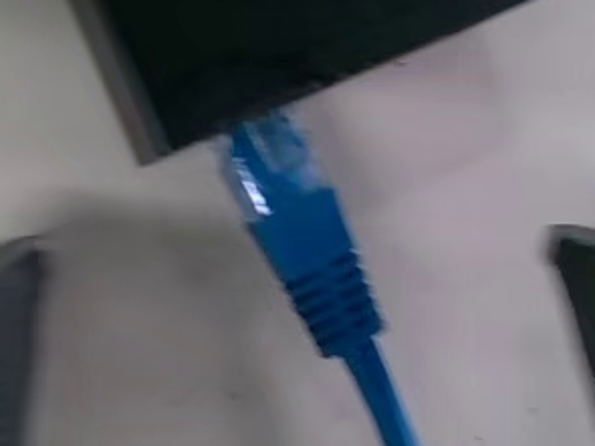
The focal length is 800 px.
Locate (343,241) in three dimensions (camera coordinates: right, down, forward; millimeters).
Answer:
(6, 2, 101)

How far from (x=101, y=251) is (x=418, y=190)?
0.156ft

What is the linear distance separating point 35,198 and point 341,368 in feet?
0.16

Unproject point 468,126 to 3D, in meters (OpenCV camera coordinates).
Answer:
(0.026, -0.015, 0.124)

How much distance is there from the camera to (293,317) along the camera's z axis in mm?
113

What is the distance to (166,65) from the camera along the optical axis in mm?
89

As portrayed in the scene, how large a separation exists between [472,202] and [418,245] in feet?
0.04

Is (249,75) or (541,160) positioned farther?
(541,160)

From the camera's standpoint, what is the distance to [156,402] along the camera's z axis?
0.11m

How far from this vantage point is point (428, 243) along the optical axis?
0.12m

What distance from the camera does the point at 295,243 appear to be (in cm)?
10.0

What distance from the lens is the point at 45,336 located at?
0.10m

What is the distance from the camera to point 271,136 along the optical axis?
100 millimetres

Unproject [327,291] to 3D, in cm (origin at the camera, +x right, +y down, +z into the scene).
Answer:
(0.4, 0.9, 10.1)

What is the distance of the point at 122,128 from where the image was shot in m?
0.10

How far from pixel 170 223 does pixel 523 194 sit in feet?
0.18

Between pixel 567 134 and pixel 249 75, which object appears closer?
pixel 249 75

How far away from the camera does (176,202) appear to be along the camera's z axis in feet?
0.35

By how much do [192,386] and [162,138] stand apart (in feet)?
0.12

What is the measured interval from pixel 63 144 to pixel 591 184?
0.271 ft
